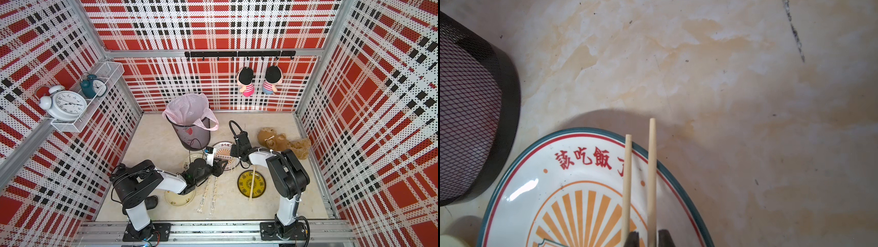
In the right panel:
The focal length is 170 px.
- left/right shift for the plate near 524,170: 106mm to the left
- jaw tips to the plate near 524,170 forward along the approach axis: 61mm
